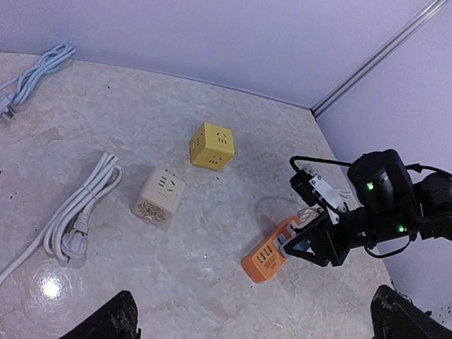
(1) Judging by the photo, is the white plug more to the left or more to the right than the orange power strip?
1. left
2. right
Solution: 1.
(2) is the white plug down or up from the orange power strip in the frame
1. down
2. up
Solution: 2.
